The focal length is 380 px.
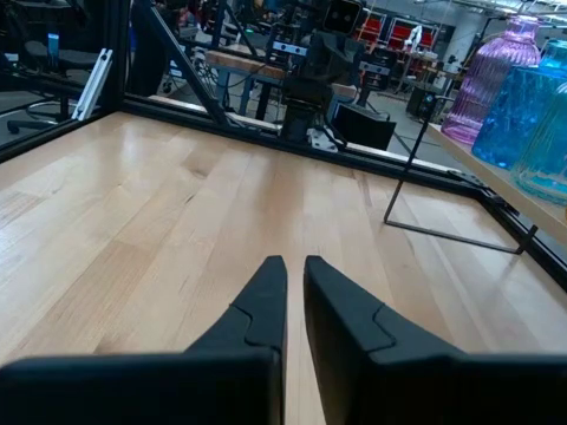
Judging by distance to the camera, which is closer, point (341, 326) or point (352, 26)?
point (341, 326)

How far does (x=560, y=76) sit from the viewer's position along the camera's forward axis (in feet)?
1.040

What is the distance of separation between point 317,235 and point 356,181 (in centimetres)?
24.8

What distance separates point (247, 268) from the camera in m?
0.375

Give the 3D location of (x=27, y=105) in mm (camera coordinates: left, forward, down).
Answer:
(445, 625, -186)

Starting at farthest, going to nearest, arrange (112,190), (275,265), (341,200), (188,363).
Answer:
(341,200)
(112,190)
(275,265)
(188,363)

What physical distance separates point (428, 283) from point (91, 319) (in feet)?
1.135

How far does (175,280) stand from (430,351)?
0.301 meters

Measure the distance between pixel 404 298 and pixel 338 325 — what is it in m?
0.353

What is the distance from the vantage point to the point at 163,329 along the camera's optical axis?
279 mm

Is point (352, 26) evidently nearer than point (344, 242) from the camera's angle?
No

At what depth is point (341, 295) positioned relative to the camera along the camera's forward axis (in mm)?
79

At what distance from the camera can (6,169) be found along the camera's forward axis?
16.95 inches

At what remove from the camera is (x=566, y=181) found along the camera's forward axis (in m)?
0.281

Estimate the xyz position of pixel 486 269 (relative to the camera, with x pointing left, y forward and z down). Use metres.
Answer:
(-0.256, 0.506, 0.073)

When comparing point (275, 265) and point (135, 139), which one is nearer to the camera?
point (275, 265)

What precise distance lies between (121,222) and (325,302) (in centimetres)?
35.9

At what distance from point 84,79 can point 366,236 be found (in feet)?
2.024

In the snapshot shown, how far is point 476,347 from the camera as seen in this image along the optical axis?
14.14 inches

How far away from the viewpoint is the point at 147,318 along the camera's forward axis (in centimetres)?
28.5

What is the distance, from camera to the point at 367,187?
0.674 meters

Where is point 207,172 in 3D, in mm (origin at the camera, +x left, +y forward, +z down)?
(115, 564, -59)

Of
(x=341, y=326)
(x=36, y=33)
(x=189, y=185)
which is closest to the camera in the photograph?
(x=341, y=326)
